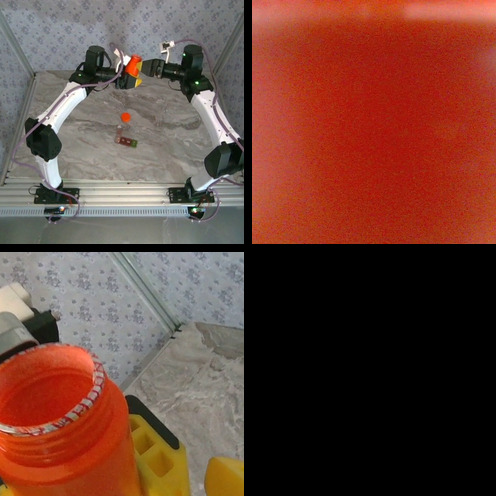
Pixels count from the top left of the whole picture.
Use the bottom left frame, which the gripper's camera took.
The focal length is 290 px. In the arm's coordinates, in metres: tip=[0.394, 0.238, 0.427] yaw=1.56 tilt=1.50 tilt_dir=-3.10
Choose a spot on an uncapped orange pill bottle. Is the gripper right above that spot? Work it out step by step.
Uncapped orange pill bottle: at (61, 459)
Where the gripper would land: (113, 494)
Error right in the picture ≈ 0.007 m (measured in the arm's xy plane; from this camera angle, the point appears left of the landing spot)
Error up in the picture ≈ -0.012 m (measured in the arm's xy plane; from this camera angle, the point appears above the landing spot)
Picture right, in the arm's axes = (cos(yaw), sin(yaw)) = (cos(1.56), sin(1.56)) = (0.011, 1.000)
Picture up, in the arm's axes = (-sin(yaw), cos(yaw)) = (-1.000, 0.011)
Move = error right × picture right + error up × picture up = 0.007 × (0.011, 1.000) + (-0.012) × (-1.000, 0.011) = (0.012, 0.007) m
Target = tip + move = (0.394, 0.238) + (0.012, 0.007) = (0.406, 0.245) m
Length of the move = √(0.012² + 0.007²) = 0.014 m
Lined up (within 0.02 m)? 0.014 < 0.02, so yes
